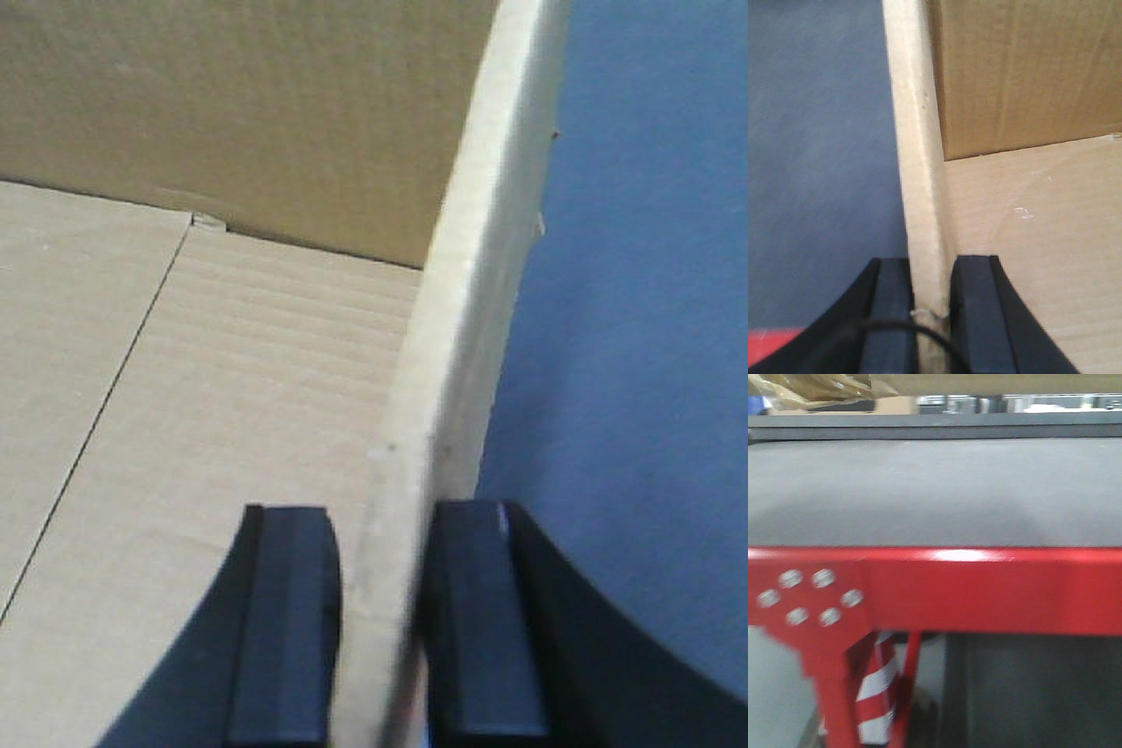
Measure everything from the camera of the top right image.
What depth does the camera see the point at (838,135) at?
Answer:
About 633 mm
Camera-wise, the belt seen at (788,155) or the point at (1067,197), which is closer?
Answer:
The point at (1067,197)
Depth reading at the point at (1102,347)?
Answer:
About 258 mm
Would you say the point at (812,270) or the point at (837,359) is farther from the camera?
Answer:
The point at (812,270)
